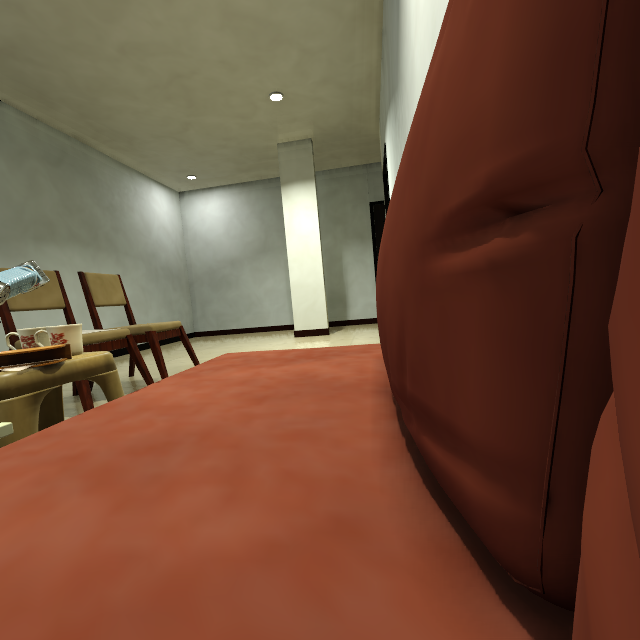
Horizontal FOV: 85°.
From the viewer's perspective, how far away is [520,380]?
167 mm

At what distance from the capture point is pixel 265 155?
520.9 cm

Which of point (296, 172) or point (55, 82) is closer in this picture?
point (55, 82)

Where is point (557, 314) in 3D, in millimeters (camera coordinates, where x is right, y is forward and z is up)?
(106, 154, 2)

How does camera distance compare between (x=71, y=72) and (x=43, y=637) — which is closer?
(x=43, y=637)

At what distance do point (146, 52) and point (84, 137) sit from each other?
190.7 cm

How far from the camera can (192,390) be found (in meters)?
0.716

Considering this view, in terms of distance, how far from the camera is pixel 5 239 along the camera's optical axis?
332.9 cm

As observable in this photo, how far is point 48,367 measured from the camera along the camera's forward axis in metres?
0.906

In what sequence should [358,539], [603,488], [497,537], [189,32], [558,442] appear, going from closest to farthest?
1. [603,488]
2. [558,442]
3. [497,537]
4. [358,539]
5. [189,32]

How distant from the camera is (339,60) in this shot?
10.664 ft

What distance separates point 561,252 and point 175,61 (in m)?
3.950

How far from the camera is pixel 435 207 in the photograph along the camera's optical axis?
248 mm

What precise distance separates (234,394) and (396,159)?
245.8 centimetres

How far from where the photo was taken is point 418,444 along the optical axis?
0.292 metres

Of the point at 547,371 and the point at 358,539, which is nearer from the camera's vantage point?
the point at 547,371

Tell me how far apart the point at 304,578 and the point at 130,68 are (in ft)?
13.582

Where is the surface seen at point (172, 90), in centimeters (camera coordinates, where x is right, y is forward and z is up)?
(-148.3, 347.1, 230.8)

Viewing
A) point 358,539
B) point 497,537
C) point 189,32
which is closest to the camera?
point 497,537

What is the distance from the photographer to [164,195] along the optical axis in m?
6.013

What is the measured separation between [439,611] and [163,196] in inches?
268.77

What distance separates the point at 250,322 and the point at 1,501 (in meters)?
6.199

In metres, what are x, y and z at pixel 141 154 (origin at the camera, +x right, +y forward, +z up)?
(-2.487, 4.810, 2.306)
